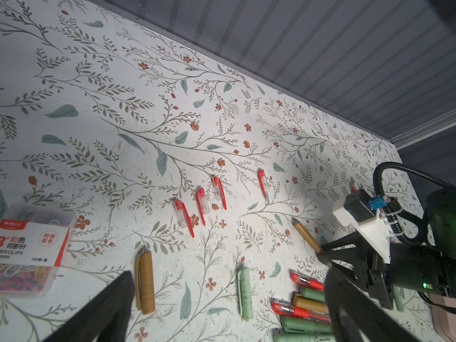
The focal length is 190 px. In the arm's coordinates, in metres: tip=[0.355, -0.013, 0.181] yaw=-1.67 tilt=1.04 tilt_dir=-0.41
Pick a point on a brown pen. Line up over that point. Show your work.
Brown pen: at (143, 264)
Where the gripper would land: (162, 281)
Error right in the picture ≈ -0.025 m
Error up in the picture ≈ 0.016 m
Picture right, in the arm's axes = (cos(yaw), sin(yaw)) = (cos(-1.67), sin(-1.67)) = (-0.099, -0.995)
Picture up, in the arm's axes = (-sin(yaw), cos(yaw)) = (0.995, -0.099)
Move = error right · picture right + error up · picture up = -0.025 · (-0.099, -0.995) + 0.016 · (0.995, -0.099) = (0.018, 0.023) m
Goal = tip + move = (0.355, -0.013) + (0.018, 0.023) = (0.373, 0.010) m
Length of the move = √(0.018² + 0.023²) = 0.029 m
Lined up before moving (within 0.02 m)? 0.029 ≥ 0.02, so no
